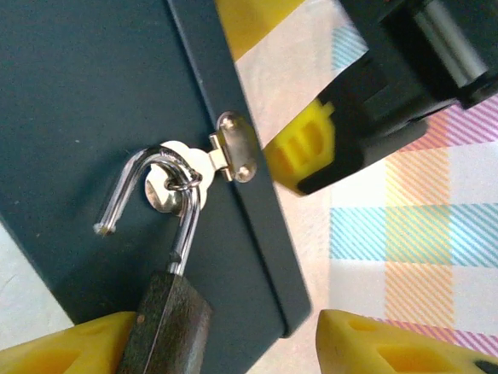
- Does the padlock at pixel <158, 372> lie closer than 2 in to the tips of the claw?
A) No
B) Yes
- B
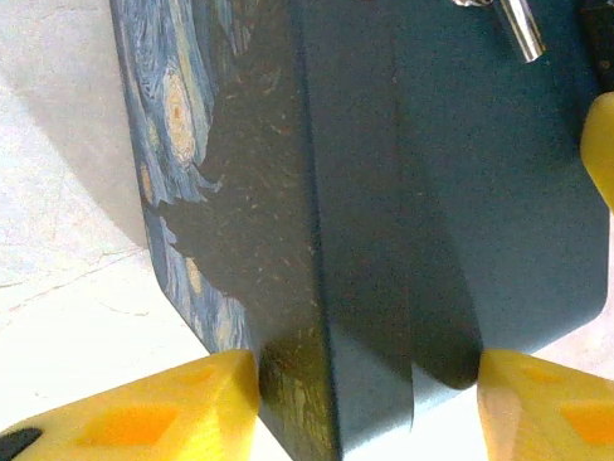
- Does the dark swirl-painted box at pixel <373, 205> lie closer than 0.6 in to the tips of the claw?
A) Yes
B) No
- B
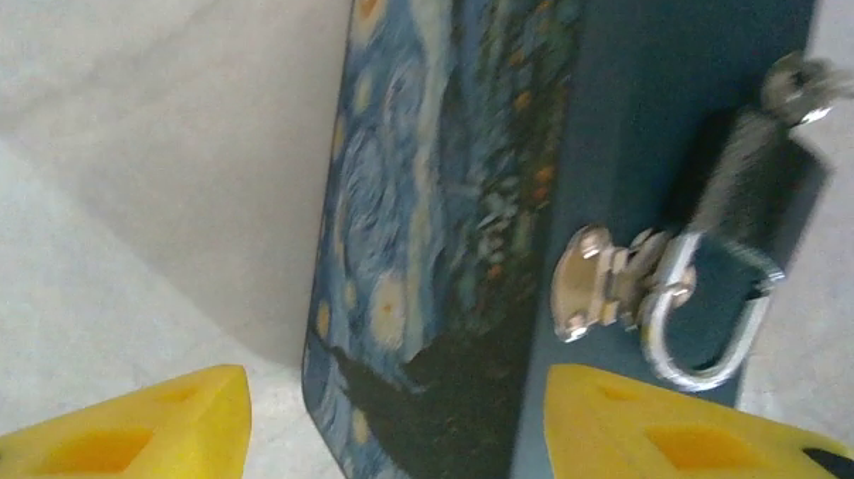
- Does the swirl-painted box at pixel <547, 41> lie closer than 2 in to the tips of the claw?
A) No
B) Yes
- A
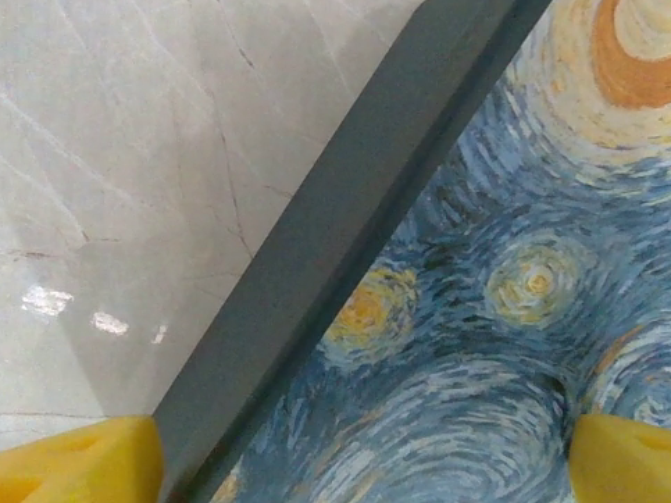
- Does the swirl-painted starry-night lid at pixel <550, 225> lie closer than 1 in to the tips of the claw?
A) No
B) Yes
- A
